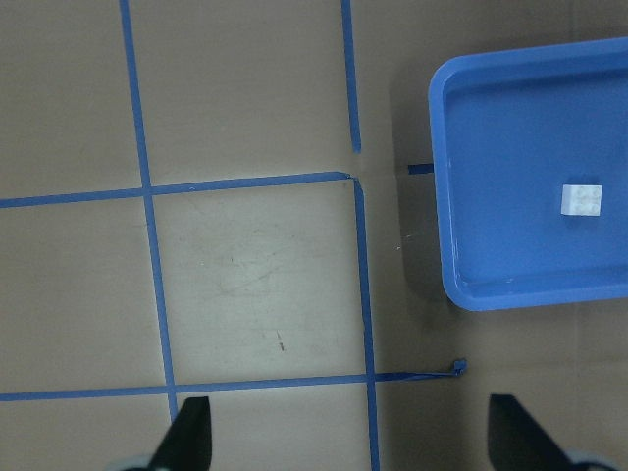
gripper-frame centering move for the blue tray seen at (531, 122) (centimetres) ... 22 to the right / 14 up
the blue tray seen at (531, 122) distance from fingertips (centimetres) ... 44
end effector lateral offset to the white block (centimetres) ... 27 to the right
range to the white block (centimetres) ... 48
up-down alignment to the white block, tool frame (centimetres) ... 6 up
